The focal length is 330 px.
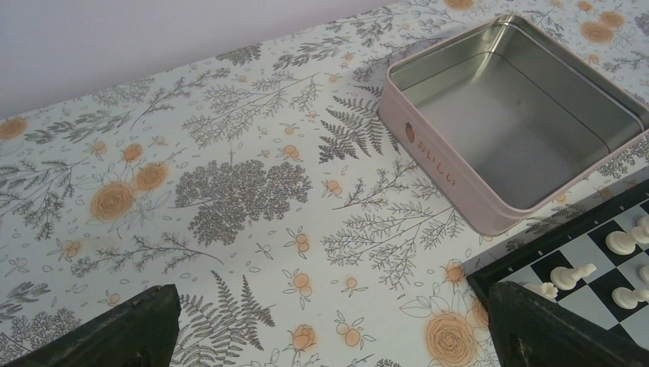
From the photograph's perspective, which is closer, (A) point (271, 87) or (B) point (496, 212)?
(B) point (496, 212)

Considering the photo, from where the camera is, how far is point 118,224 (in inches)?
11.95

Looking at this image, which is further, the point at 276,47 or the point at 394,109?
the point at 276,47

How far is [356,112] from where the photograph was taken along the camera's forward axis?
14.40 inches

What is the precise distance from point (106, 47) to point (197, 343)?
1.056 ft

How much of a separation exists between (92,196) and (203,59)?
208mm

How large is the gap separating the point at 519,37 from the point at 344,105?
20.7cm

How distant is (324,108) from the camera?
1.207 ft

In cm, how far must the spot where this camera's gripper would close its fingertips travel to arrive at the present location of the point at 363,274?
19.6

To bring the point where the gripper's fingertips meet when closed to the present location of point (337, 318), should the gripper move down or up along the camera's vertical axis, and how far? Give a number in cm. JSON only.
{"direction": "down", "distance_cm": 7.5}

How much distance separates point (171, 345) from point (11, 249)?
31.1 centimetres

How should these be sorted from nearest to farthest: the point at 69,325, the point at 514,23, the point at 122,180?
the point at 69,325, the point at 122,180, the point at 514,23

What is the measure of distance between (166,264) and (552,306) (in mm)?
288

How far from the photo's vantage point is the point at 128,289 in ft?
0.907

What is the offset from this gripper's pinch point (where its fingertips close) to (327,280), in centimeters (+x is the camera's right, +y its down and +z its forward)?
(-0.1, 4.9, 18.5)

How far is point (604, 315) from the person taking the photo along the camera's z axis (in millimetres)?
252

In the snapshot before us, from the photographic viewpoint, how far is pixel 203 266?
11.25 inches

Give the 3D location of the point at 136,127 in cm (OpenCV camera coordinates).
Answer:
(-20.4, -6.0, 35.5)

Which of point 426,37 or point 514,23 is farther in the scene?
point 426,37

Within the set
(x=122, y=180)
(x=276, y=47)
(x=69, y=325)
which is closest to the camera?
(x=69, y=325)

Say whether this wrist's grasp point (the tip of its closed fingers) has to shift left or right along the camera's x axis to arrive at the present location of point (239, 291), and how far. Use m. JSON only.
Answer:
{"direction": "left", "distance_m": 0.074}

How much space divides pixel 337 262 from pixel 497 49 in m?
0.315

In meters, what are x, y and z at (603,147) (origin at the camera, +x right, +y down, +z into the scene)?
(0.288, -0.036, 0.340)

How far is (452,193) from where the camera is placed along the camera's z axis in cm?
30.4

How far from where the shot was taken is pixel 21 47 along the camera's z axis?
0.324 m

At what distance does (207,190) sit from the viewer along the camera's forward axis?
320 millimetres

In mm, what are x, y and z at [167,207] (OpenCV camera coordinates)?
(-150, 24, 311)
